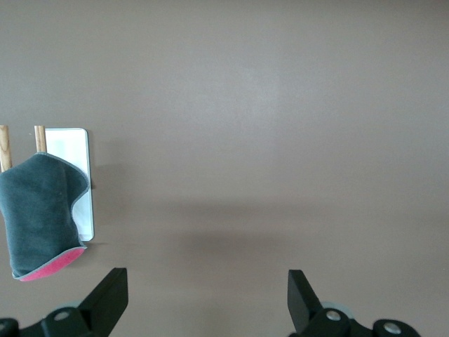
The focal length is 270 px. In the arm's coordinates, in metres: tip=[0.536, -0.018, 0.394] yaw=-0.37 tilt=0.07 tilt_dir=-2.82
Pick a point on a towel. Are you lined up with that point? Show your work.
Towel: pixel (38, 210)
Going straight down, the gripper lands at: (232, 175)
Offset right in the picture ≈ -0.336 m
Offset up in the picture ≈ -0.040 m
Picture right, in the arm's axes = (cos(yaw), sin(yaw)) = (cos(-0.37), sin(-0.37)) = (0.932, -0.362)
Picture up, in the arm's axes = (-sin(yaw), cos(yaw)) = (0.362, 0.932)
Move = offset right · picture right + offset up · picture up = -0.336 · (0.932, -0.362) + (-0.040) · (0.362, 0.932) = (-0.328, 0.084) m
Target = tip + move = (0.536, -0.018) + (-0.328, 0.084) = (0.208, 0.066) m
Length of the move = √((-0.328)² + 0.084²) = 0.339 m
Lined up (within 0.02 m)? 0.339 ≥ 0.02, so no
